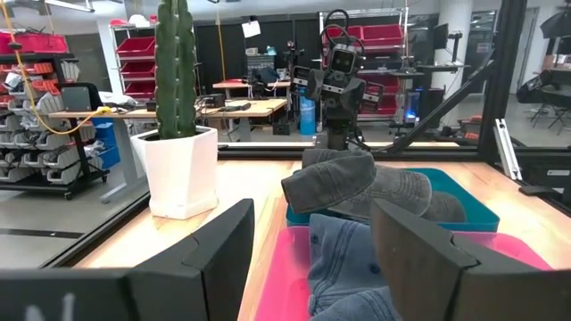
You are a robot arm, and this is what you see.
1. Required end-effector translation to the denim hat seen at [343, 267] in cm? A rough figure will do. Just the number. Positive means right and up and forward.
[+4, -13, +13]
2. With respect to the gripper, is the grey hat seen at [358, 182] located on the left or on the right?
right
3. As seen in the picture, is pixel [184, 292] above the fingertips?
no
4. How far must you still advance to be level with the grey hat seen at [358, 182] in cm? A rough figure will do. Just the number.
25
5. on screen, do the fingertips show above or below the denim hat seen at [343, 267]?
above
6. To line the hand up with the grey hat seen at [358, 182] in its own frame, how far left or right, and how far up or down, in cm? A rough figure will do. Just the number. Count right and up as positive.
[+8, -10]
